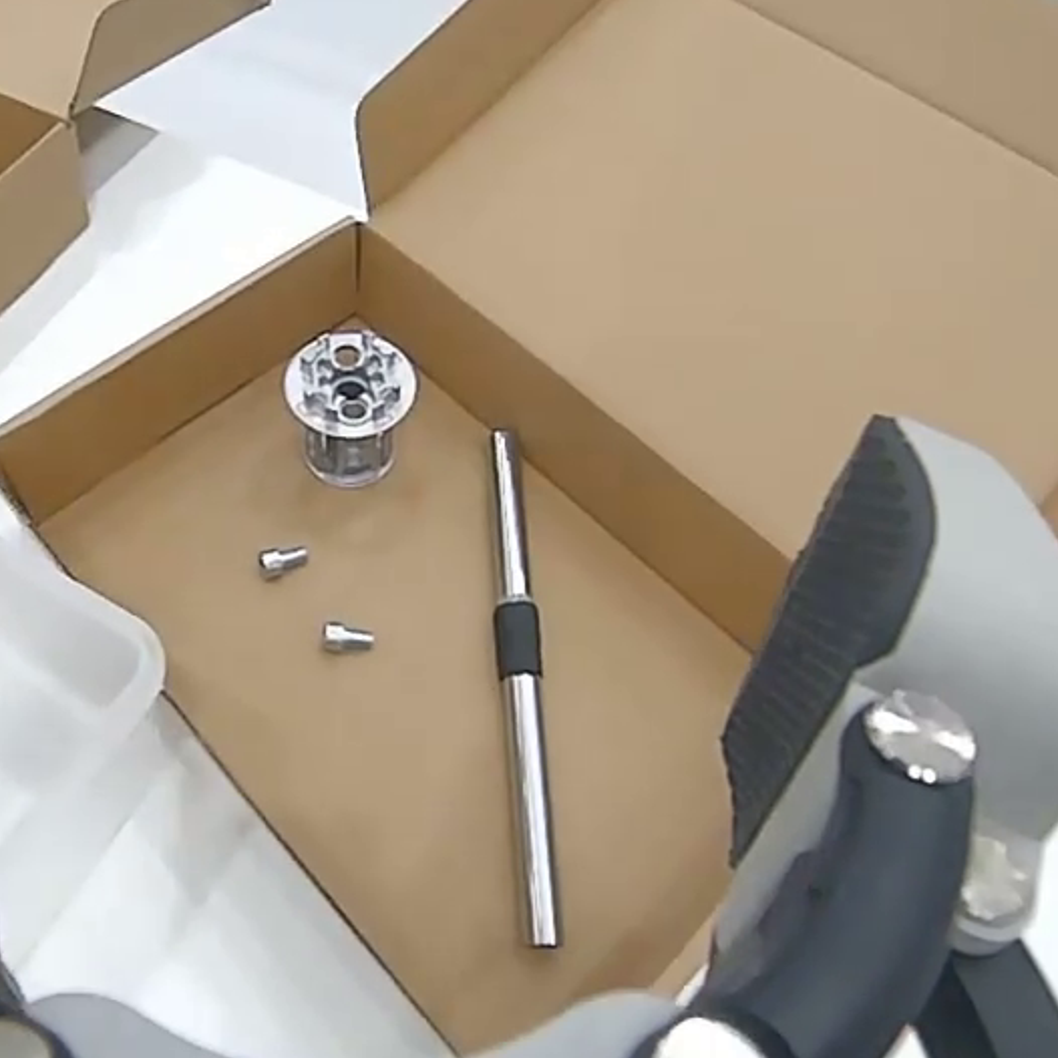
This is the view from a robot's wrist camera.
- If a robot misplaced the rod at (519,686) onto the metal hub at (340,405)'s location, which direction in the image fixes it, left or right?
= right
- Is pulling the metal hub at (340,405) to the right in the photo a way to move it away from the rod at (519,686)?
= no
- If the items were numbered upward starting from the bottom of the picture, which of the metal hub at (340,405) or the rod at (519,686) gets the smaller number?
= the rod
